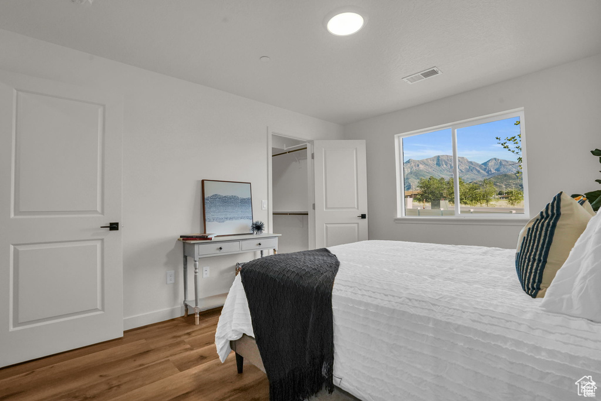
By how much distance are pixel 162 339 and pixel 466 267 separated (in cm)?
231

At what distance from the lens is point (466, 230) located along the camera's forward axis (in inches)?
139

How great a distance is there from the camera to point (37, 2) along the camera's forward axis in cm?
193

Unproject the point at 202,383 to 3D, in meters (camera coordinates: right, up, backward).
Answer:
(-0.58, -1.07, -1.74)

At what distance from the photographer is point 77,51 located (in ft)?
8.20

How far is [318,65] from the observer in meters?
2.81

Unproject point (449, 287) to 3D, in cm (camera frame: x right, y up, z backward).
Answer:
(55, -33, -110)

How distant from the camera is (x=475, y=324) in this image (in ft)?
2.92

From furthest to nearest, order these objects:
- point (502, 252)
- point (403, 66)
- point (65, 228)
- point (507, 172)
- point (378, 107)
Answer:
point (378, 107) > point (507, 172) > point (403, 66) > point (65, 228) > point (502, 252)

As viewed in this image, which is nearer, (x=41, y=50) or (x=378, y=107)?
(x=41, y=50)

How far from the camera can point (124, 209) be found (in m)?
2.67

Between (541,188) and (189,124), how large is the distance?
3.71m

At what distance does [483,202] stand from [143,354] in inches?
149

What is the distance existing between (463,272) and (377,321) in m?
0.54

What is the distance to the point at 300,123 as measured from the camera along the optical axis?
4.24 metres

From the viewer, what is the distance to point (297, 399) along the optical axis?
4.19 feet

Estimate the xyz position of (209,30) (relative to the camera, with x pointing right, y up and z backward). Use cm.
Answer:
(-70, 129, -226)

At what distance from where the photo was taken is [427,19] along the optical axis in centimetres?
214

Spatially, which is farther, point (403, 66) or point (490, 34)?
point (403, 66)

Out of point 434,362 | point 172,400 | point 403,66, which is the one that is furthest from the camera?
point 403,66

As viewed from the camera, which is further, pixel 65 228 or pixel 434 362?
pixel 65 228

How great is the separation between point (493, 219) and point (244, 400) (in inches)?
123

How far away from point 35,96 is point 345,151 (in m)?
3.44
